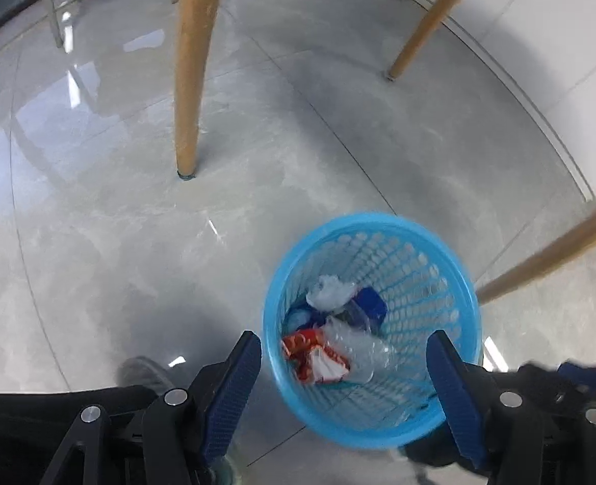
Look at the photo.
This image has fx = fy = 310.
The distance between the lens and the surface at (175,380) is 17.7 inches.
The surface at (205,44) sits 11.4 inches from the camera.
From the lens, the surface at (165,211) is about 21.2 inches away.
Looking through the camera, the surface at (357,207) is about 23.6 inches away.
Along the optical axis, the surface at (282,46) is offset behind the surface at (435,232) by 4.5 inches.
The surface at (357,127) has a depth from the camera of 26.3 inches.
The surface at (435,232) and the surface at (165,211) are 21.1 inches apart.
